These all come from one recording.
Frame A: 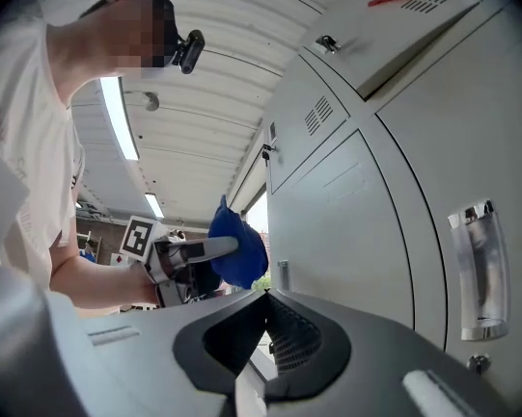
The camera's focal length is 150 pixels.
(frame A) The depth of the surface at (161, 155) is 7ft.
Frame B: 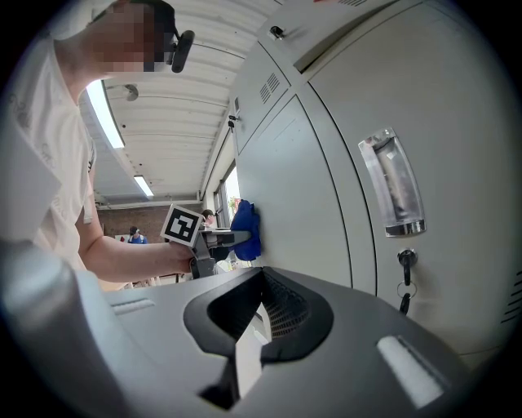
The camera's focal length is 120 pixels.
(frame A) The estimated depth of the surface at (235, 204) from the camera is 11ft.
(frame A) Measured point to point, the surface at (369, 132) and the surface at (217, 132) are 7ft apart.
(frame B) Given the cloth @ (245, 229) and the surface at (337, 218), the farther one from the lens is the cloth @ (245, 229).
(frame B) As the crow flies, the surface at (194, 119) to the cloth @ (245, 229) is 7ft.
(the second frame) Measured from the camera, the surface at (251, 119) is 1ft away.
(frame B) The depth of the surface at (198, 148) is 7ft.
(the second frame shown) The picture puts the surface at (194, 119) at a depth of 5ft.
